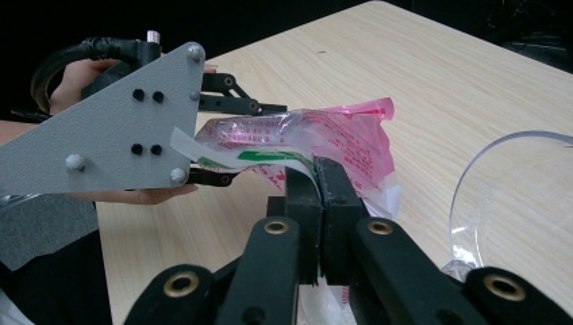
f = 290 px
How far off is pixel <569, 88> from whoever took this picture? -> It's about 14.6 in away.
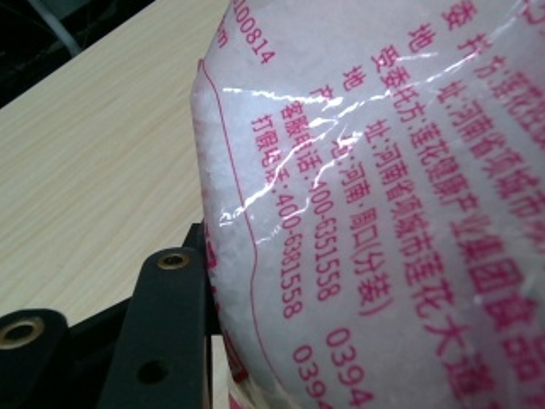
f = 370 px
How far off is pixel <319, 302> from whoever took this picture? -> It's about 2.7 in away.
